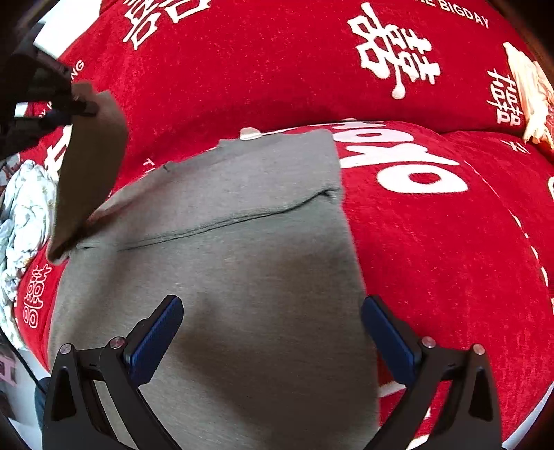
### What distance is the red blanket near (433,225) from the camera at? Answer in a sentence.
The z-distance from the camera to the red blanket near (433,225) is 14.2 cm.

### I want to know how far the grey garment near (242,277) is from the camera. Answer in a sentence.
The camera sees the grey garment near (242,277) at a depth of 14.9 cm.

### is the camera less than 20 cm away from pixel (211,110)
No

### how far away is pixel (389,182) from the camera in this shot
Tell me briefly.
The picture puts pixel (389,182) at a depth of 18.9 cm.

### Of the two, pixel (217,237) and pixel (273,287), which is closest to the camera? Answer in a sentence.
For pixel (217,237) versus pixel (273,287), closer to the camera is pixel (273,287).

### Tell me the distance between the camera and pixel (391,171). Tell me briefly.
Along the camera's viewing axis, pixel (391,171) is 20.2 cm out.

